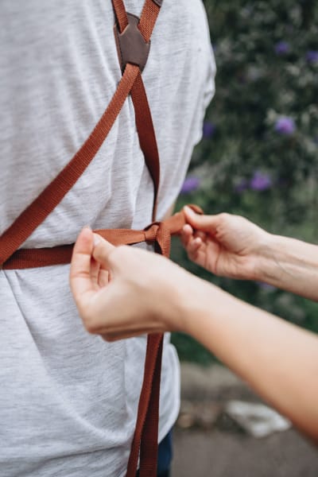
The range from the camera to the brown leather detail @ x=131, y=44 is 0.954 meters.
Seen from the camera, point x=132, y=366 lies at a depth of 1.116 meters.
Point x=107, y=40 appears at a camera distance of 0.933 meters.
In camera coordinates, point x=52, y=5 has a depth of 0.864 meters.
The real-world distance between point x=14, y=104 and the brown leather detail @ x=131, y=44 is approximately 0.175 meters.
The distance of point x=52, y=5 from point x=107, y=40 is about 0.092 meters.
